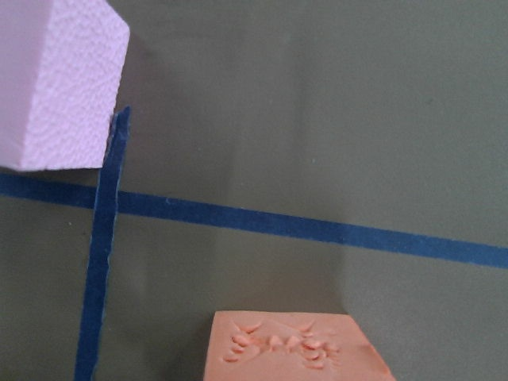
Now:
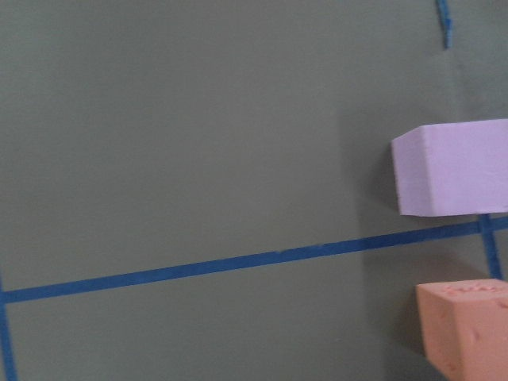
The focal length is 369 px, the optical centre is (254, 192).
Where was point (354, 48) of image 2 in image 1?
out of view
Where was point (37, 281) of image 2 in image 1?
out of view
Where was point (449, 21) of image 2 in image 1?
out of view
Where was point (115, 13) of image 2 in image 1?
out of view
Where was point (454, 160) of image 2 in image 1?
out of view
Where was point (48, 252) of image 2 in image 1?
out of view
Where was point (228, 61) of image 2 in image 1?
out of view
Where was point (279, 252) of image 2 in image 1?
out of view
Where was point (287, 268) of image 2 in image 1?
out of view
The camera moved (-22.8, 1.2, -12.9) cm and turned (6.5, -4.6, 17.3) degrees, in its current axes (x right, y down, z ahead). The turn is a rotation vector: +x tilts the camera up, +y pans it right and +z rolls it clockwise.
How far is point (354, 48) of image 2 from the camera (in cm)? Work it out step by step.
Same point in image 1: out of view, so can't triangulate
Depth by eye ~ 30.0 cm
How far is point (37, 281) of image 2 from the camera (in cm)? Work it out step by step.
Same point in image 1: out of view, so can't triangulate
Depth by eye ~ 30.1 cm
